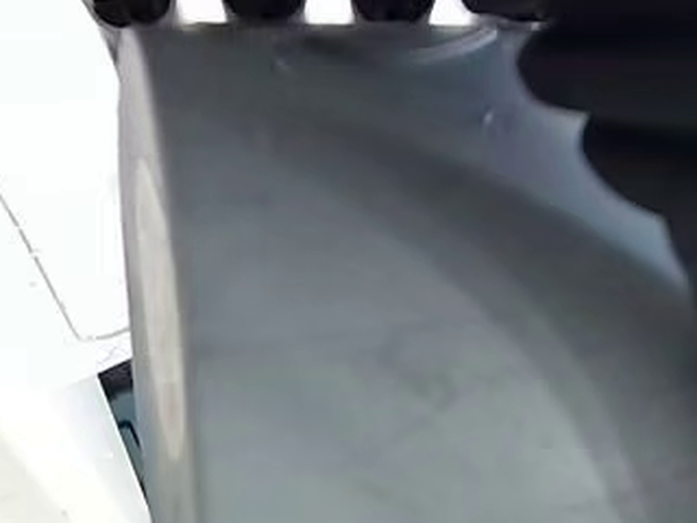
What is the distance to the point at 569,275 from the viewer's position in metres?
0.08

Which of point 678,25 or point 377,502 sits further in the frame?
point 377,502

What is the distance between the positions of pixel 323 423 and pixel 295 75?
47mm

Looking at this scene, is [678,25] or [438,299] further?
[438,299]

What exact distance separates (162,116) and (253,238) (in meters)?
0.02

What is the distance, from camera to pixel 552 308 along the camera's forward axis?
0.267 ft

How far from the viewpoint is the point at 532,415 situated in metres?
0.08

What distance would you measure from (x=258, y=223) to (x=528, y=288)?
0.112 feet

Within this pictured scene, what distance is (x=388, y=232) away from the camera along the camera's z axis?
3.20 inches

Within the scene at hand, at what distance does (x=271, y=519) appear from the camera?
0.08m

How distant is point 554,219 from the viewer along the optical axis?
83 millimetres

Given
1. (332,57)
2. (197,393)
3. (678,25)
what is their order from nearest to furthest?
(678,25), (197,393), (332,57)

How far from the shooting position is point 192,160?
0.269ft

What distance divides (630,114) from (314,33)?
53mm

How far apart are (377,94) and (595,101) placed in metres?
0.03

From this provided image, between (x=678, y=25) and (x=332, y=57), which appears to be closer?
(x=678, y=25)

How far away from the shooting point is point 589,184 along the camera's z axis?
85 mm

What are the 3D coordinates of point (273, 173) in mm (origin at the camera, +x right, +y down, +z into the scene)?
(-9, -11, 82)

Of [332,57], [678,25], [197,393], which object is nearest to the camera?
[678,25]

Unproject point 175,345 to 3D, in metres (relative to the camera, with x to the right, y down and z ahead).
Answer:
(-0.020, 0.009, 0.077)

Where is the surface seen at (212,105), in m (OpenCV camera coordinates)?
(-0.018, -0.021, 0.087)

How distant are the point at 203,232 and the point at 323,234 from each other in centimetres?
1.4

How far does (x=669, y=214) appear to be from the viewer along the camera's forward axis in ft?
0.22
